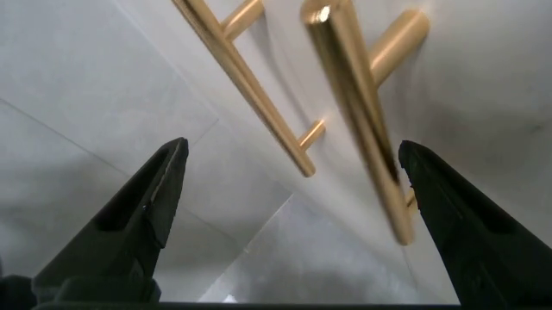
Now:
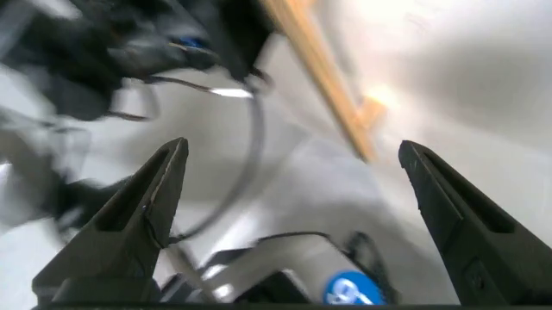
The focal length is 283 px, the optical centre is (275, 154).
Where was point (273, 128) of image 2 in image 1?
[254, 187]
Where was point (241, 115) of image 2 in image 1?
[219, 176]
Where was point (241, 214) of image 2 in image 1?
[215, 277]
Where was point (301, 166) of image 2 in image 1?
[283, 226]
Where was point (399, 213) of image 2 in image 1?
[388, 290]
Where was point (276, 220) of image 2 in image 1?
[253, 287]
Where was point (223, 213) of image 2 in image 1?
[196, 278]
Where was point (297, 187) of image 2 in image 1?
[279, 249]
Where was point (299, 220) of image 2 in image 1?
[279, 288]
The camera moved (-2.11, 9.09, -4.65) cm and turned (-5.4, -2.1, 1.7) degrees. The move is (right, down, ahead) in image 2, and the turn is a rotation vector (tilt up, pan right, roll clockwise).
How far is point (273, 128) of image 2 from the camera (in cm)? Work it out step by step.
Same point in image 1: (254, 187)
Lens distortion: small
Corrected for the turn = (254, 187) rotated by (5.4, 2.1, -1.7) degrees = (265, 161)
Disparity in y = 161 - 128 = 33 px
Pixels from centre = 161 - 154 = 7 px
Depth = (focal length * move down - pixels from centre * move ahead) / disparity = (283 * 9.09 - 7 * (-4.65)) / 33 = (2572.47 - (-32.55)) / 33 = 2605.02 / 33 = 78.9 cm
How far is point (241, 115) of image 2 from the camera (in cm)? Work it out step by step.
Same point in image 1: (219, 176)
Lens distortion: small
Corrected for the turn = (219, 176) rotated by (5.4, 2.1, -1.7) degrees = (230, 151)
Disparity in y = 151 - 115 = 36 px
Pixels from centre = 151 - 154 = -3 px
Depth = (focal length * move down - pixels from centre * move ahead) / disparity = (283 * 9.09 - (-3) * (-4.65)) / 36 = (2572.47 - 13.95) / 36 = 2558.52 / 36 = 71.1 cm
